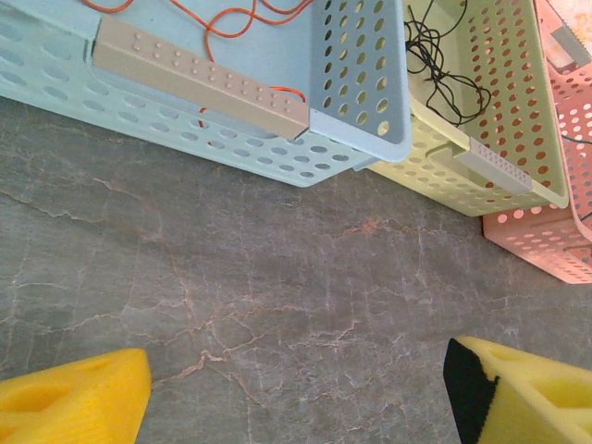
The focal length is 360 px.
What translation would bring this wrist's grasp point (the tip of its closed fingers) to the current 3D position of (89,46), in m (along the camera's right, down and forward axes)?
(-0.063, -0.089, 0.017)

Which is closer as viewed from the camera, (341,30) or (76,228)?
(76,228)

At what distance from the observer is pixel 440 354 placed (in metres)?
0.29

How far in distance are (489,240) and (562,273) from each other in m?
0.13

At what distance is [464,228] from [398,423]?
195mm

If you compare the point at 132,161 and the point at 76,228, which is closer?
the point at 76,228

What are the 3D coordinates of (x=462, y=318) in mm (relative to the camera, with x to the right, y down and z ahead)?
(149, 84, 316)

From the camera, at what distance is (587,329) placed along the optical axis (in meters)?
0.46

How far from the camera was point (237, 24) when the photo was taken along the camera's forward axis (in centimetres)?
24.8

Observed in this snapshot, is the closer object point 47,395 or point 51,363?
point 47,395

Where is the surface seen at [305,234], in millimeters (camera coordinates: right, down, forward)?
(9, 8, 242)

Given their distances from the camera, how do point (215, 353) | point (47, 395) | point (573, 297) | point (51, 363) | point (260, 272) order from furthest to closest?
point (573, 297) > point (260, 272) > point (215, 353) > point (51, 363) > point (47, 395)

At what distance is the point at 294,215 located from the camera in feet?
0.79

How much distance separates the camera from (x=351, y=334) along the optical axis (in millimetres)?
243

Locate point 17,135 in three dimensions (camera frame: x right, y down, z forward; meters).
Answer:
(-0.124, -0.040, 0.163)

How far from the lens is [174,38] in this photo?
0.22 meters

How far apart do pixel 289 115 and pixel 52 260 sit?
121mm

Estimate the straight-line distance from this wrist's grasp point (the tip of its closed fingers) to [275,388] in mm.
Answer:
124

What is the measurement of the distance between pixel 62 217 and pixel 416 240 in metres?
0.25

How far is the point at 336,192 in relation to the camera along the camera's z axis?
10.51 inches

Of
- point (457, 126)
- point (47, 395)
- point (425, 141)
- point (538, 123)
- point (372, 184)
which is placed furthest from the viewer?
point (457, 126)

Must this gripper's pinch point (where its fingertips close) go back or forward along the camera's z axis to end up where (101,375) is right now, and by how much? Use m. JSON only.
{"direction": "back", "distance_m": 0.018}

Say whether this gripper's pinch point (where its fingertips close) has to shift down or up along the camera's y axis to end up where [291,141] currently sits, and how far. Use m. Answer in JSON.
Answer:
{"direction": "up", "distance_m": 0.075}

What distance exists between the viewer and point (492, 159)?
0.779 feet

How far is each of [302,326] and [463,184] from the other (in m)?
0.17

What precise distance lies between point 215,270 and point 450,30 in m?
0.37

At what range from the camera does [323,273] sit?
242 mm
